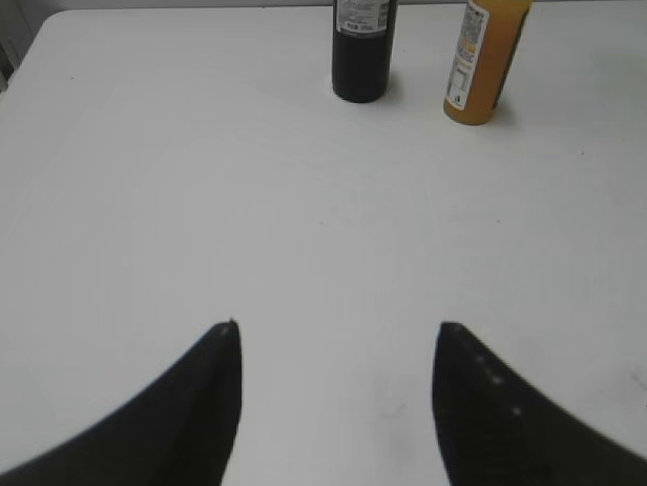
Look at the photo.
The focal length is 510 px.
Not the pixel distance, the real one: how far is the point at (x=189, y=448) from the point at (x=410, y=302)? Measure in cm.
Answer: 28.5
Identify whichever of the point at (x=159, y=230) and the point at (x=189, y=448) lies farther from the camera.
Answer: point at (x=159, y=230)
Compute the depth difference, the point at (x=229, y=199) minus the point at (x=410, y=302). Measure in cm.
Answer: 6.3
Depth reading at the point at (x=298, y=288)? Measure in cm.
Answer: 36.3
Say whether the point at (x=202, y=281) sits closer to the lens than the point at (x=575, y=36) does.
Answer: Yes
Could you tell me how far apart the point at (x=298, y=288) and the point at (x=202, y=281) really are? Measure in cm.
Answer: 6.9
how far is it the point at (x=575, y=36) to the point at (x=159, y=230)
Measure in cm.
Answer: 50.6
